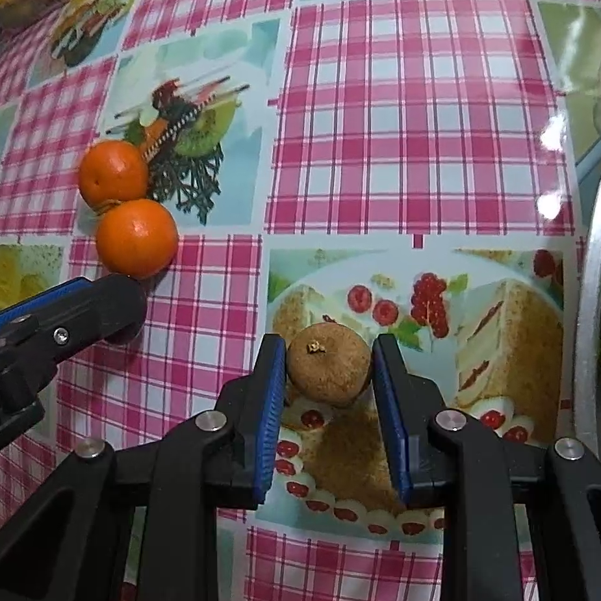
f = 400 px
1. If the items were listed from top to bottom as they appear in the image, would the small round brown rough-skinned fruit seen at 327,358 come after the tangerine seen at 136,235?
yes
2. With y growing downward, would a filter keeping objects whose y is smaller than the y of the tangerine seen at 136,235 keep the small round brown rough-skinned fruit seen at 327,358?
no
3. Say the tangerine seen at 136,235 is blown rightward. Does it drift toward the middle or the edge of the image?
the middle
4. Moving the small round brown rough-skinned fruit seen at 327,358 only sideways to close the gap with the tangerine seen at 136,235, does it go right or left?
left
